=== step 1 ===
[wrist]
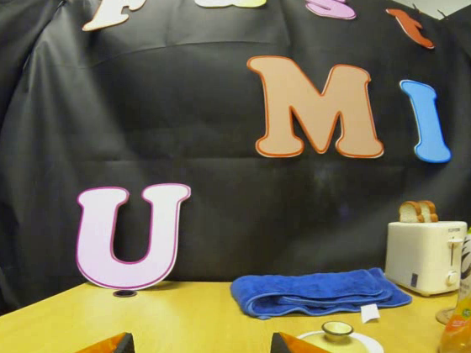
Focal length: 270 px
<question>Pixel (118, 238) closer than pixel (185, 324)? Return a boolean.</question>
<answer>False</answer>
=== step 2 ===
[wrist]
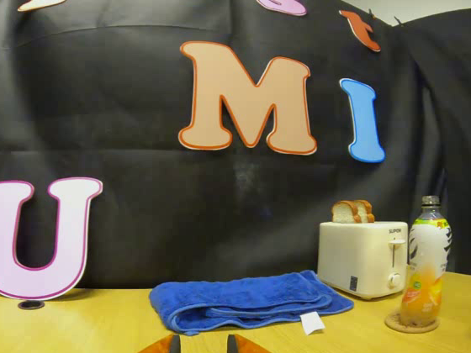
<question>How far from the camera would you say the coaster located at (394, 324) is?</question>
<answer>Approximately 13.5 in.</answer>
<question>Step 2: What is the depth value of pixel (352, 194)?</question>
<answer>Approximately 34.4 in.</answer>
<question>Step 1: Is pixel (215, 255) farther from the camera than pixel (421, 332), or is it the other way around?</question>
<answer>Pixel (215, 255).</answer>
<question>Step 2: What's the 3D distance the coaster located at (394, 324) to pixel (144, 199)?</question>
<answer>Approximately 25.5 in.</answer>
